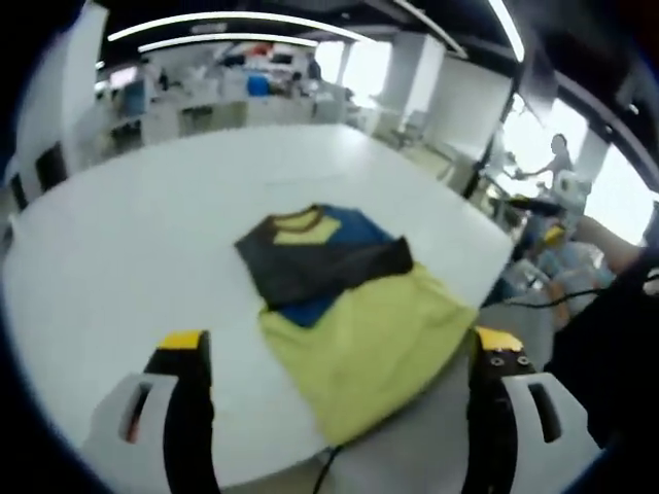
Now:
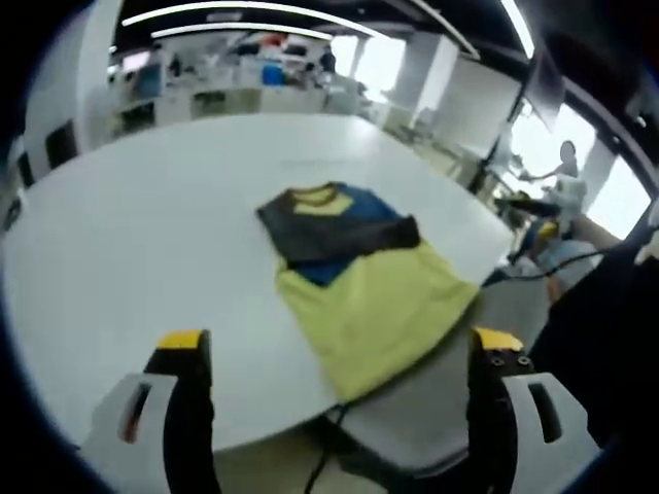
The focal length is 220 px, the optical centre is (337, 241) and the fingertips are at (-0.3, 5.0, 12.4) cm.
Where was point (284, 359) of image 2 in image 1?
[270, 407]
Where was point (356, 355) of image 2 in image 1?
[347, 398]
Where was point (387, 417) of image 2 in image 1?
[382, 460]
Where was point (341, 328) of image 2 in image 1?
[330, 372]
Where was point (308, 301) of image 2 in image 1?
[292, 344]
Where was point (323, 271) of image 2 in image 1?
[308, 310]
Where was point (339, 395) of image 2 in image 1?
[329, 440]
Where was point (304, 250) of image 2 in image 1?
[286, 288]
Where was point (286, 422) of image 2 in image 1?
[278, 465]
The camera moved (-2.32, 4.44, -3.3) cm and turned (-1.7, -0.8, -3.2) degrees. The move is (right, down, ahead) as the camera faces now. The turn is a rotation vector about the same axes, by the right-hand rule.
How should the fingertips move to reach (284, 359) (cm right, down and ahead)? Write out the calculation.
In image 1: (270, 407)
Lens distortion: too large to triangulate
Estimated depth ≈ 25.0 cm
Right of the camera ≈ -6.9 cm
Down from the camera ≈ 15.4 cm
Offset = (right, down, depth) - fingertips = (-6.9, 15.4, 25.0) - (-0.3, 5.0, 12.4) = (-6.6, 10.4, 12.6) cm
Would the fingertips close on that exact spot? no
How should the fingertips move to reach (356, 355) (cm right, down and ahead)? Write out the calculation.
In image 1: (347, 398)
Lens distortion: too large to triangulate
Estimated depth ≈ 27.2 cm
Right of the camera ≈ 2.6 cm
Down from the camera ≈ 15.7 cm
Offset = (right, down, depth) - fingertips = (2.6, 15.7, 27.2) - (-0.3, 5.0, 12.4) = (2.9, 10.7, 14.8) cm
Would the fingertips close on that exact spot? no
